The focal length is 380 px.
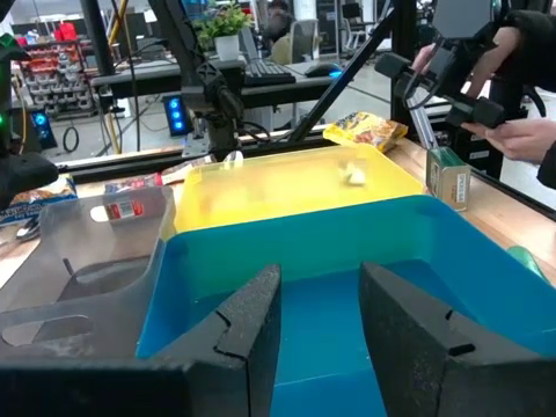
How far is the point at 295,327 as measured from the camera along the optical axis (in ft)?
1.039

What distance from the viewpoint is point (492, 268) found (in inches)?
10.65

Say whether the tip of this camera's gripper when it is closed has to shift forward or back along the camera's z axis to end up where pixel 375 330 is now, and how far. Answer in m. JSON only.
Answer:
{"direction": "back", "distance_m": 0.020}

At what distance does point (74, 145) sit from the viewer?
3.736 meters

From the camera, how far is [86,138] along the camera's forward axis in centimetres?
397.8

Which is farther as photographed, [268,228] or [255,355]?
[268,228]

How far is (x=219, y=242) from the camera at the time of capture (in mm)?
350

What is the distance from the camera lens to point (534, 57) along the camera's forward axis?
0.414m

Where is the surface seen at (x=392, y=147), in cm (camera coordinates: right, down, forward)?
(21.8, -11.6, 71.1)

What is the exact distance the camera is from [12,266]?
1.502 ft

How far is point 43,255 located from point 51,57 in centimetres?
478.3

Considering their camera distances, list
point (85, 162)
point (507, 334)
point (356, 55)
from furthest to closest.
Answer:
point (85, 162) > point (356, 55) > point (507, 334)

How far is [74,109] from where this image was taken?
14.664 ft

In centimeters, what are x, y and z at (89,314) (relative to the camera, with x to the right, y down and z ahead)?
(-12.7, 7.2, 25.5)

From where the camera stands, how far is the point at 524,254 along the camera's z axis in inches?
13.90

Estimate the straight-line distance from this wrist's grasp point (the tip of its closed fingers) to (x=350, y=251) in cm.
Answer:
27.0

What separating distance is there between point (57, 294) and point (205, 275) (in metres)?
0.162

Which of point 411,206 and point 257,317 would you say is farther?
point 411,206

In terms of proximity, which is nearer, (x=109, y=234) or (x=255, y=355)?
(x=255, y=355)

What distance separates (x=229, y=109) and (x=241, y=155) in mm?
88

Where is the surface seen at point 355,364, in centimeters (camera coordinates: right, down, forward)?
(5.8, 11.7, 27.8)

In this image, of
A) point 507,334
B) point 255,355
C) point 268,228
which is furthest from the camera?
point 268,228

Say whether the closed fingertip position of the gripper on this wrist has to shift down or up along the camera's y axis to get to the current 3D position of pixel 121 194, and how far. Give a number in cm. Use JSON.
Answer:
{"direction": "up", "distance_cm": 3.6}

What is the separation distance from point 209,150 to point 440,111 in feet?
1.530

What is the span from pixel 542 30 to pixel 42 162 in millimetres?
603

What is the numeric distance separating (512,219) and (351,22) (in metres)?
3.835

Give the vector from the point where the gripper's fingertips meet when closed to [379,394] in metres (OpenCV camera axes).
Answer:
(0.054, 0.103, 0.135)
